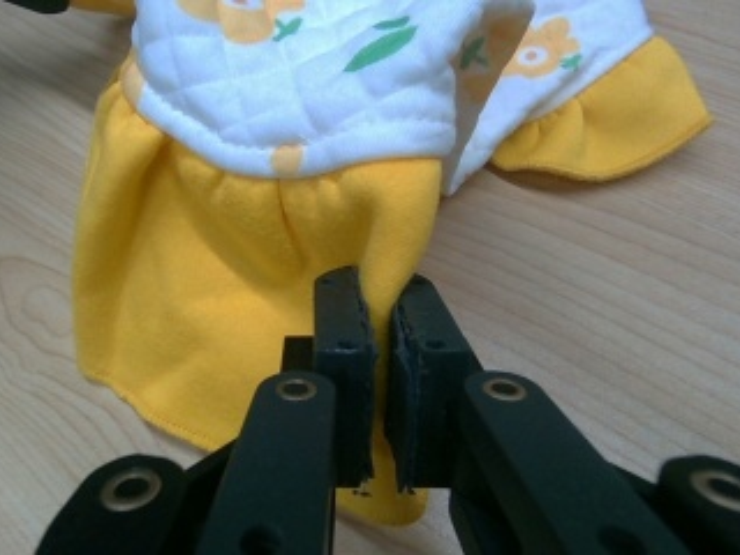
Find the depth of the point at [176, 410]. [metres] approx. 0.112 m
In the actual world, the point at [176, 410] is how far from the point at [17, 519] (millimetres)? approx. 52 mm
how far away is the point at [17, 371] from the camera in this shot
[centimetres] approx. 13.7 cm
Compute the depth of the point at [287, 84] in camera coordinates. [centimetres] approx. 9.6 cm
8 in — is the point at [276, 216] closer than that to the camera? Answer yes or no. yes
